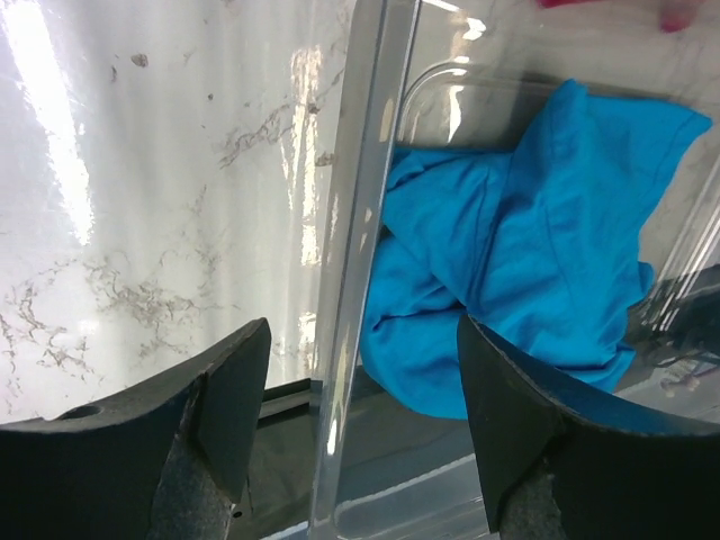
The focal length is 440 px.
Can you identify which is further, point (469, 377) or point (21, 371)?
point (21, 371)

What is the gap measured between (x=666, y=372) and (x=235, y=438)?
555 millimetres

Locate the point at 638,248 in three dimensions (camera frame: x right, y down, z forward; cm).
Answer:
(17.6, -1.5, 28.3)

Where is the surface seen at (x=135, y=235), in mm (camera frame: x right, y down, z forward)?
(-102, -16, 194)

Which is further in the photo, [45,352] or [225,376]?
[45,352]

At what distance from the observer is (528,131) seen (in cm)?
21.5

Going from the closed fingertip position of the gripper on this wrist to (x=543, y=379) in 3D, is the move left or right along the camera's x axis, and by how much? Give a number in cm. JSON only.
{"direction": "right", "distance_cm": 3.9}

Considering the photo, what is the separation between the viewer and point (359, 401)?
1.009 ft

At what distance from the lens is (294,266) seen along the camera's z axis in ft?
0.772

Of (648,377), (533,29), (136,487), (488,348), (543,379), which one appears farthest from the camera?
(648,377)

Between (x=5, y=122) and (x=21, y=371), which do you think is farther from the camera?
(x=21, y=371)

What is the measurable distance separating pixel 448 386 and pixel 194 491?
0.714 ft

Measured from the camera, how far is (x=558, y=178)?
0.218 metres

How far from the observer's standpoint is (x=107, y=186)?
180 millimetres

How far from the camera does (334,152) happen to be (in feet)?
0.703

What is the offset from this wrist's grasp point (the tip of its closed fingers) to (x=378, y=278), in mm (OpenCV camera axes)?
(8, -15, 92)

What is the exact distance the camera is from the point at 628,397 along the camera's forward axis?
49.8 centimetres

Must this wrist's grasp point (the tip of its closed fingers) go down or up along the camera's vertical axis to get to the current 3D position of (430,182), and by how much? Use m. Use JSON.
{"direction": "up", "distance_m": 0.062}

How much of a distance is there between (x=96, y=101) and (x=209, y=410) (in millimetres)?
137

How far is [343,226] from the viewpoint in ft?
0.773

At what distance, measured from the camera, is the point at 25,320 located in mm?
191

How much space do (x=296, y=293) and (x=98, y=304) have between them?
0.312ft

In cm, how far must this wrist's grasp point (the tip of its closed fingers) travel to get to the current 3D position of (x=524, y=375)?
6.7

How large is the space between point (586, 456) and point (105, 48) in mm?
192

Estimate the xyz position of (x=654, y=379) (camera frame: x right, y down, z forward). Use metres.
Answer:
(0.331, 0.124, 0.502)

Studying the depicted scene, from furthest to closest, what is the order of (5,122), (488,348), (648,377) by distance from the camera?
(648,377) → (5,122) → (488,348)

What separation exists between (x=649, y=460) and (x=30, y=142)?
205 mm
